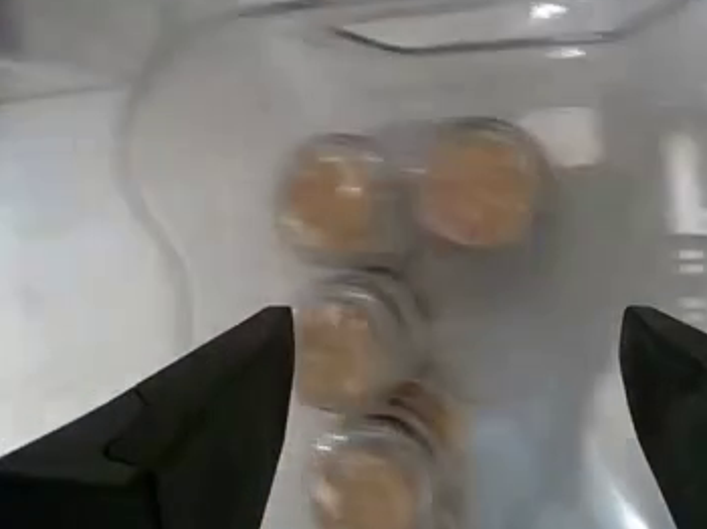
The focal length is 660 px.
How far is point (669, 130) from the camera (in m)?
0.218
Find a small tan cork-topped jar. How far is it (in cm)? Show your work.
Pixel: (483, 182)
Opposite edges: (423, 170), (543, 197)
Span in pixels = √((543 - 423)² + (197 - 170)²) = 123 px
True span ≈ 3.5 cm
Depth = focal length × true span / span in pixels = 660 × 3.5 / 123 = 18.8 cm
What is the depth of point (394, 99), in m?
0.240
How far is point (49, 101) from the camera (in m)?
0.276
